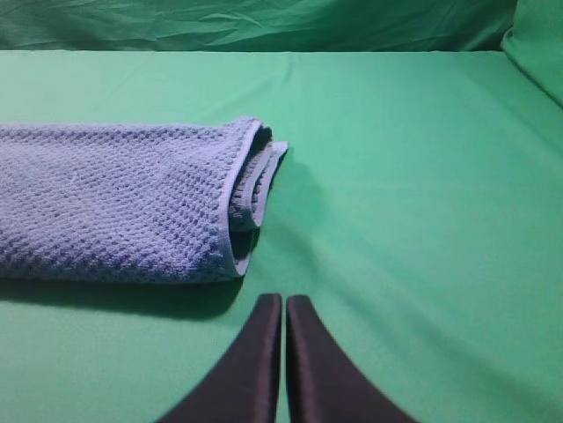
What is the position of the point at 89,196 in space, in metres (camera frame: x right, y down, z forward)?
(-0.131, -0.021, 0.385)

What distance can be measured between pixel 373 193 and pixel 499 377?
189mm

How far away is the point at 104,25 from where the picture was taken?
83.4cm

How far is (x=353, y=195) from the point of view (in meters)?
0.426

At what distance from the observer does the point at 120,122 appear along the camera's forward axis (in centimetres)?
56.1

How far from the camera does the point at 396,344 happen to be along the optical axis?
29.3cm

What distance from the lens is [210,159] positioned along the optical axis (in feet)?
1.205

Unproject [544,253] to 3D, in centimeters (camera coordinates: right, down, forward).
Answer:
(17.9, 1.7, 35.6)

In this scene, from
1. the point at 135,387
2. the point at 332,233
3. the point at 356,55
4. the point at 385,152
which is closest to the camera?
the point at 135,387

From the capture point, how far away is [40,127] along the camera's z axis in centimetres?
49.0

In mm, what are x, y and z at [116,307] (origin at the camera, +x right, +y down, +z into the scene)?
(-93, 49, 322)

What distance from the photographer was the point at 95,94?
0.632 m

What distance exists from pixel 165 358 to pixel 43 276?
10.1 cm

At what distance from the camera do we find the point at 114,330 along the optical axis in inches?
12.10

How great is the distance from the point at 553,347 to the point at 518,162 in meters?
0.218

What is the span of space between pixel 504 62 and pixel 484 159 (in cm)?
26.8

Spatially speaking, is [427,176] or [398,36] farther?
[398,36]

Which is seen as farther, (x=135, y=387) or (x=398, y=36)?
(x=398, y=36)

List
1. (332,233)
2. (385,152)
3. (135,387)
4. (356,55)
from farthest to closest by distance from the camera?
(356,55) → (385,152) → (332,233) → (135,387)

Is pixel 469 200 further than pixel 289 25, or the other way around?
pixel 289 25

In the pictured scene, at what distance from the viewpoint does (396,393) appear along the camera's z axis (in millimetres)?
267

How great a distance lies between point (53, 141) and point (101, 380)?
0.269m

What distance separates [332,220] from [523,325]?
0.481ft
